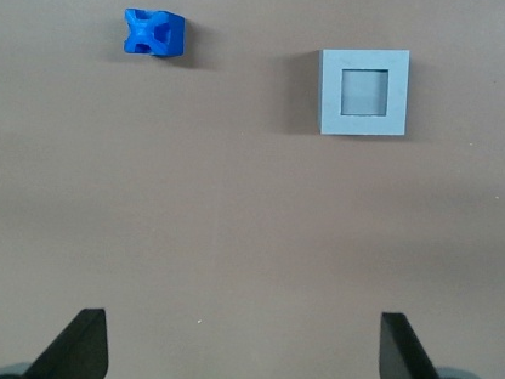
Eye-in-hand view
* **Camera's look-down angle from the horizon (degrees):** 73
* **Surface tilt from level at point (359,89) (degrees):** 15
